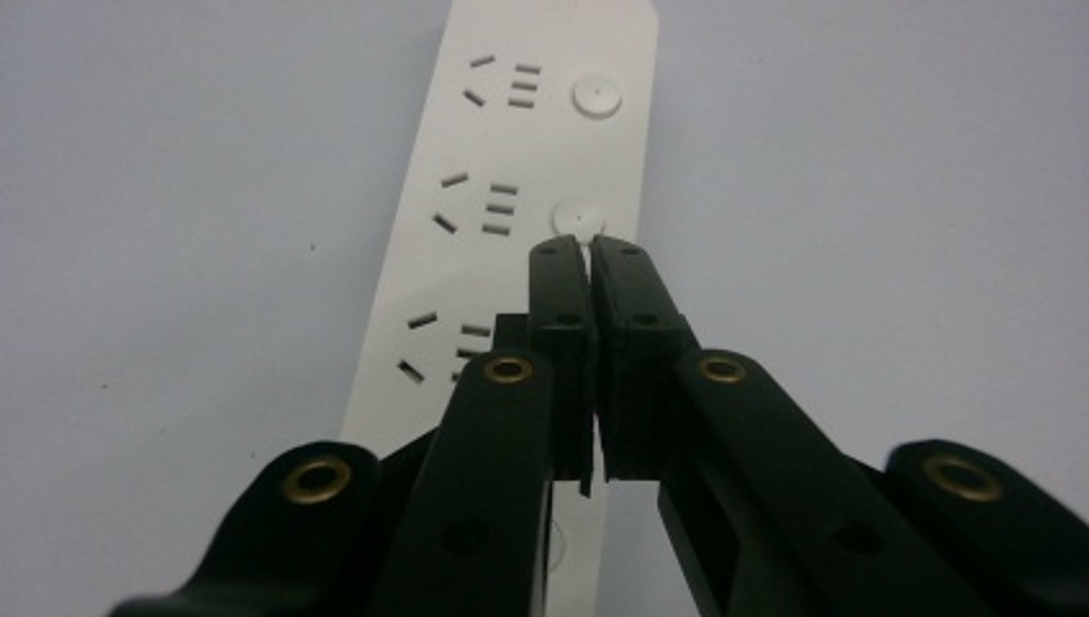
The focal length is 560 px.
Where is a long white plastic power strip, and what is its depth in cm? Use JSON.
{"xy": [530, 137], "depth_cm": 16.3}
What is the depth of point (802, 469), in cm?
5.9
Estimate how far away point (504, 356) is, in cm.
7.9
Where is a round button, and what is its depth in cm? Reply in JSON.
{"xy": [594, 96], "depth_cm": 16.6}
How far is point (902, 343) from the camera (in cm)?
18.3
